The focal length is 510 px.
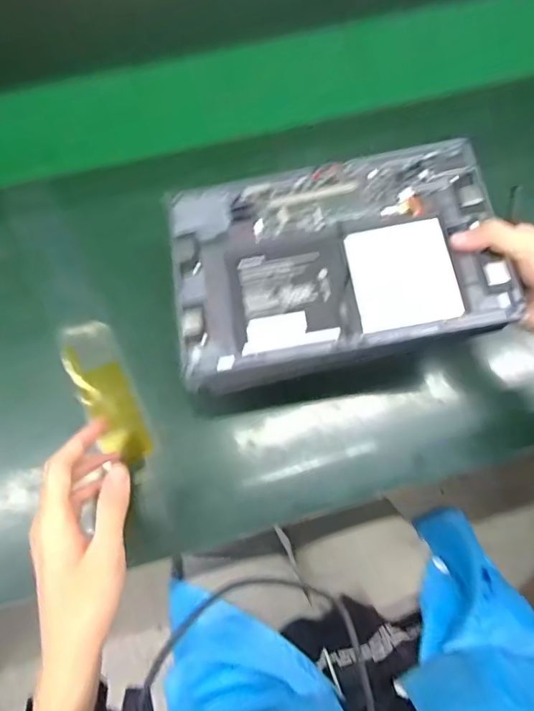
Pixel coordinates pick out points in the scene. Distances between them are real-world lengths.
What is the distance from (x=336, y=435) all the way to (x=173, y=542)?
0.17 m

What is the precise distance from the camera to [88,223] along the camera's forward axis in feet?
1.69

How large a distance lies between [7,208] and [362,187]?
0.35 meters

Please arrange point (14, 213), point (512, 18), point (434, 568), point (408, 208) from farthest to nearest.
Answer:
point (512, 18) > point (434, 568) > point (14, 213) > point (408, 208)

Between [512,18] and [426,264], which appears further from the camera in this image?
[512,18]

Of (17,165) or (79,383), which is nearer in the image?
(79,383)

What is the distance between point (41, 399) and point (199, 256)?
20.5cm

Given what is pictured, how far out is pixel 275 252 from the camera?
414 mm

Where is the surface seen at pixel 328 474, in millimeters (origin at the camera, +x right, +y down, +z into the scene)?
(54, 105, 449)

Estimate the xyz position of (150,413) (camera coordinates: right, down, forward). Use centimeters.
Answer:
(-10.6, 5.3, 45.9)

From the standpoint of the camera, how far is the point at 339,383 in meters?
0.53

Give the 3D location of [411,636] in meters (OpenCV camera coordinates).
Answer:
(0.145, 0.282, 0.508)

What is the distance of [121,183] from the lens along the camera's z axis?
1.765ft

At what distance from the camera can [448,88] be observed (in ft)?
3.96

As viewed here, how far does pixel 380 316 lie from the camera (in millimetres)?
415

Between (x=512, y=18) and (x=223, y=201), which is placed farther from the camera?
(x=512, y=18)

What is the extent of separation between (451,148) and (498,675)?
416 millimetres

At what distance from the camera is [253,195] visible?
0.43m

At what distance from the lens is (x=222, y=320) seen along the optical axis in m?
0.40

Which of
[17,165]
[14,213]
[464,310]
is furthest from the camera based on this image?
[17,165]

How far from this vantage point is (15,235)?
502mm

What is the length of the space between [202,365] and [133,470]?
138mm

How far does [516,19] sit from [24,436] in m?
1.23
